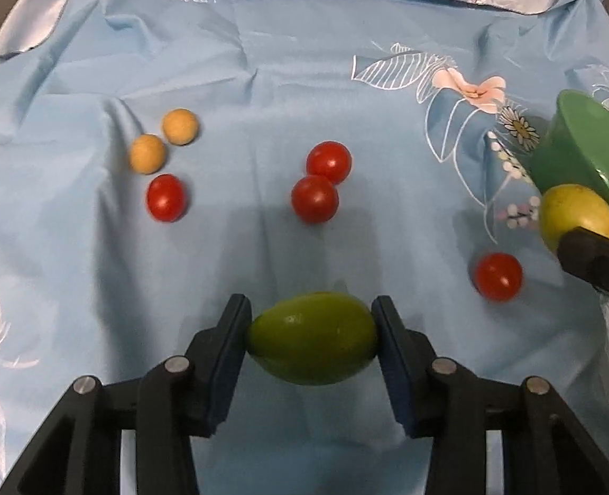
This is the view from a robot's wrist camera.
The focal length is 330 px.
> how far behind pixel 412,469, depth-wise, is pixel 417,162 (cm)?
10.4 cm.
> I need to know: is pixel 122,384 over 3 cm from the camera? Reply YES or NO.
YES.
> Estimate depth: pixel 293,410. (Unit: cm)
14.6 cm.
> farther from camera: pixel 461,300 or pixel 301,160?
Pixel 301,160.
> Find the distance between pixel 394,245 and the camera. (Unit: cm)
19.6 cm.
